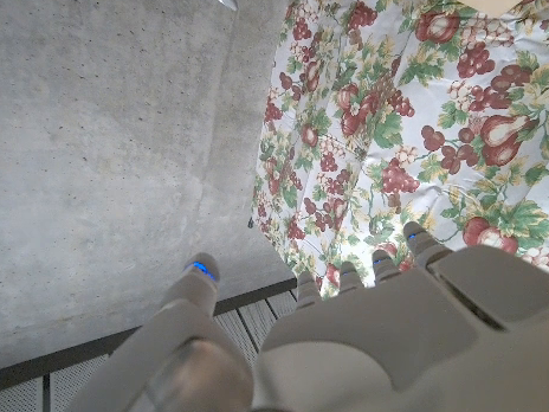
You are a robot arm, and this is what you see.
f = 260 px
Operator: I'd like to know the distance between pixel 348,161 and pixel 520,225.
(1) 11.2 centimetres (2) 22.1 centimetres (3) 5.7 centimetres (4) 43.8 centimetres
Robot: (4) 43.8 centimetres
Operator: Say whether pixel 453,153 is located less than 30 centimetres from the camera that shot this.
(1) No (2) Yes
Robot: (1) No
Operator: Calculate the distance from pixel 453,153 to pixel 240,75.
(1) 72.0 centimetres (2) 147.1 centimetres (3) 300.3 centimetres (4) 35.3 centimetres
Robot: (1) 72.0 centimetres
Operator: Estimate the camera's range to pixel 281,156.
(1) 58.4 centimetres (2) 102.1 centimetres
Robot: (2) 102.1 centimetres
